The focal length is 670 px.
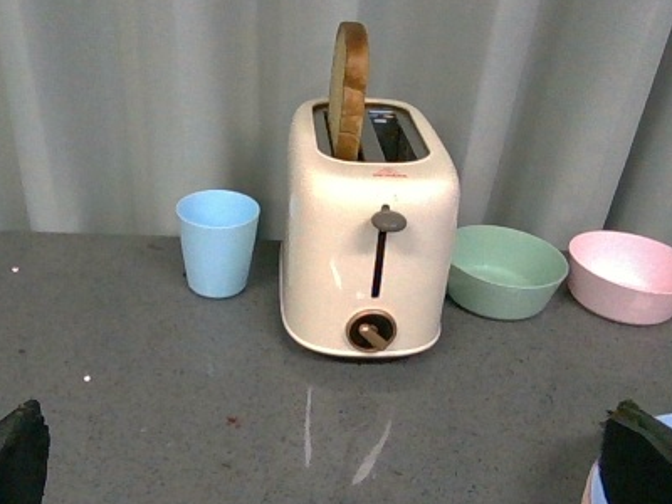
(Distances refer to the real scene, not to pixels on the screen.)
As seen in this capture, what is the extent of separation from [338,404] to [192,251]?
0.20 m

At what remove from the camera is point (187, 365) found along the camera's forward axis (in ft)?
1.78

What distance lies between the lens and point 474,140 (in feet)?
2.29

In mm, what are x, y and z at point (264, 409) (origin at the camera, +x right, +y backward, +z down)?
(-55, -506, 120)

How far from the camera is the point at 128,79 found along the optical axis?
667 mm

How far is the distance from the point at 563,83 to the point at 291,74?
0.887ft

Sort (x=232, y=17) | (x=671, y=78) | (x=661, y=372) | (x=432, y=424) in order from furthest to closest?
(x=671, y=78) > (x=232, y=17) > (x=661, y=372) > (x=432, y=424)

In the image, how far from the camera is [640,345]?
63.1 cm

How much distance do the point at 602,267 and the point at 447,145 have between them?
0.674ft

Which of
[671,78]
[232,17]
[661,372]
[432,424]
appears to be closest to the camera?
[432,424]

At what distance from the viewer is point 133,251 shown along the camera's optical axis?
70.2 centimetres

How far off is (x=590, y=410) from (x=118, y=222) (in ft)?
1.70

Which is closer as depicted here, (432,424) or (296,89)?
(432,424)

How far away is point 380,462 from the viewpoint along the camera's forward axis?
1.542ft

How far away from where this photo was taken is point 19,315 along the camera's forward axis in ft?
1.90

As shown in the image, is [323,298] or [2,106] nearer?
[323,298]

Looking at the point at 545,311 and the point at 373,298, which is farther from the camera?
the point at 545,311

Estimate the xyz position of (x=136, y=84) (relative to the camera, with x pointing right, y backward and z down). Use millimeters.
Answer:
(-202, -668, -169)

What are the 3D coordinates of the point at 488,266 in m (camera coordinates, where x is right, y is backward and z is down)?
(0.157, -0.725, 0.016)

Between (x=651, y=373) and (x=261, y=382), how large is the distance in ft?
1.09

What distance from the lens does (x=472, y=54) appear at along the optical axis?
0.66m

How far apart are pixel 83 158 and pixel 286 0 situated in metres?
0.27

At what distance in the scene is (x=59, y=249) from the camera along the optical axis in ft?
2.27
